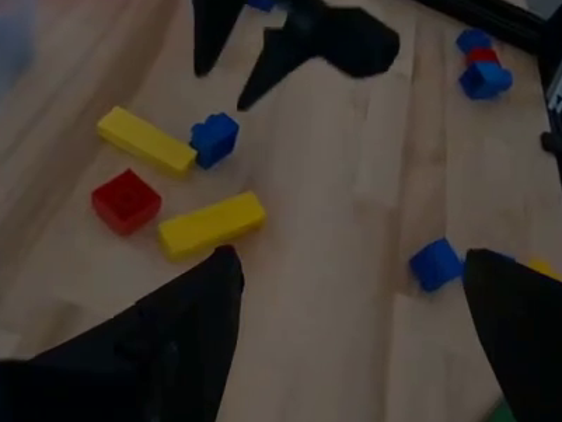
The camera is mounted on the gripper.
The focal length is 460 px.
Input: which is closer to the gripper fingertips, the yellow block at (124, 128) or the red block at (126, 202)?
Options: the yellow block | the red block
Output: the red block
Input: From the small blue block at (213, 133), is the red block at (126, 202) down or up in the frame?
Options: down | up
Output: down
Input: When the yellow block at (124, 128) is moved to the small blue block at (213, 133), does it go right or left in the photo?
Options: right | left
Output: right
